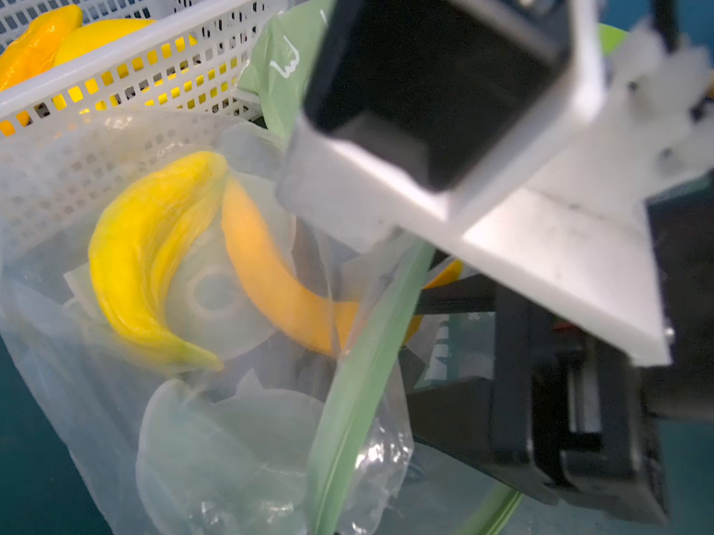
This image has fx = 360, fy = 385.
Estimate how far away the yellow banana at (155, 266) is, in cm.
20.2
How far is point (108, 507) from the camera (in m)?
0.187
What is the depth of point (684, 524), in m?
0.186
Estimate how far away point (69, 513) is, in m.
0.189
